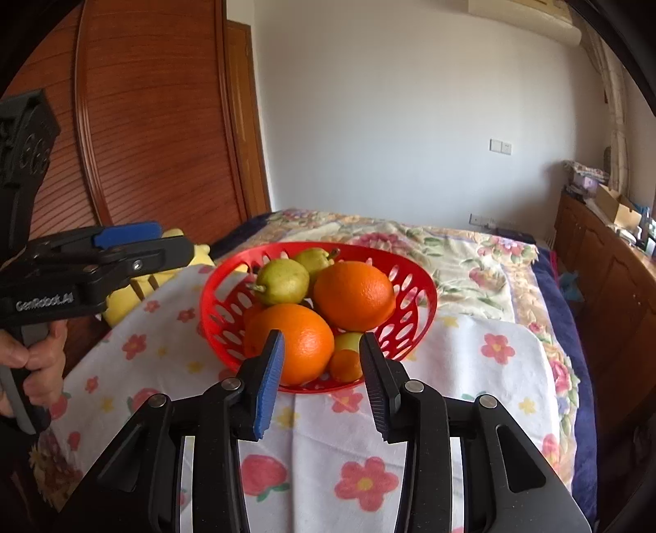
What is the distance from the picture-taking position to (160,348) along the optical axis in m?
0.314

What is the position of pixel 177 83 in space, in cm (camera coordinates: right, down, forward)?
(-56.8, -74.5, 66.6)

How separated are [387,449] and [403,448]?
1.6cm

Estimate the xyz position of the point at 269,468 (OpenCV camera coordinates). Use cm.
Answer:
(-4.9, 18.8, 18.3)

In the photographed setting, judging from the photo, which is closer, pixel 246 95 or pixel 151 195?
pixel 151 195

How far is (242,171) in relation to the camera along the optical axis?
1158mm

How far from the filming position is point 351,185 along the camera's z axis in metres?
1.957

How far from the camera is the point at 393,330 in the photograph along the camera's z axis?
27.4 centimetres

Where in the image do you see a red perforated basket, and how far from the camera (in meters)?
(414,295), 0.266 meters

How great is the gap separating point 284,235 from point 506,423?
1121mm

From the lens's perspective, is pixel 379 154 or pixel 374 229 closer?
pixel 374 229

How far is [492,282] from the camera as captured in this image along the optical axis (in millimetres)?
790

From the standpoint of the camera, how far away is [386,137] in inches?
64.05

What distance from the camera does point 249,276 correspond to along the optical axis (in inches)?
12.83

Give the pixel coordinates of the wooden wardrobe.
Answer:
(156, 123)

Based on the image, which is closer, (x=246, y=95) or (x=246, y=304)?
(x=246, y=304)

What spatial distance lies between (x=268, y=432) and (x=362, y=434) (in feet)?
0.312

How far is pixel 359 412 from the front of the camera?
0.766 feet

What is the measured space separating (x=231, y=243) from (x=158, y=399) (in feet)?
3.586
